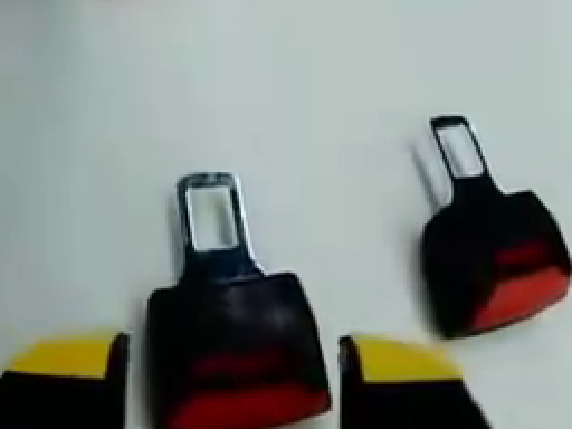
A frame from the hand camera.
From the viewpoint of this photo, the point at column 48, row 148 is 17.0 cm away.
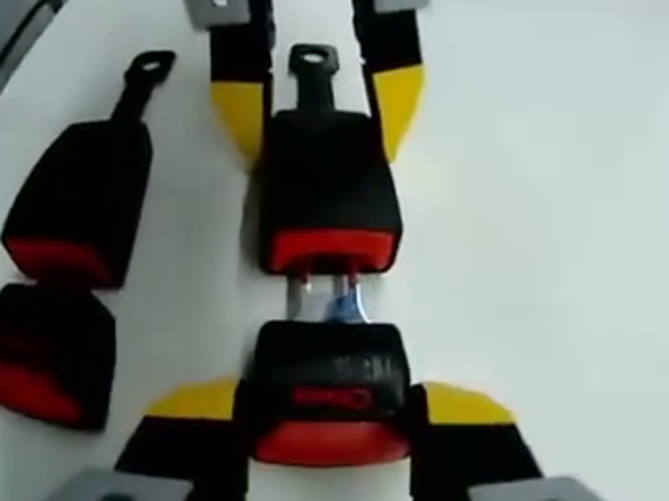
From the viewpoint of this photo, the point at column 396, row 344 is 12.7 cm away.
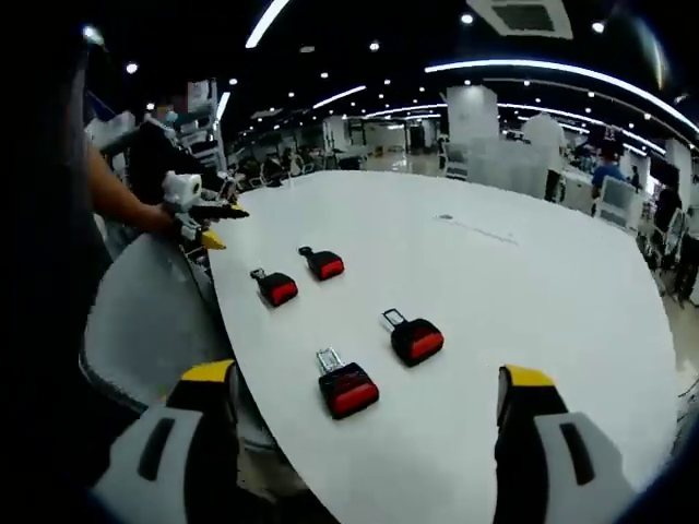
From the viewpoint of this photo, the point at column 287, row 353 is 27.7 cm away.
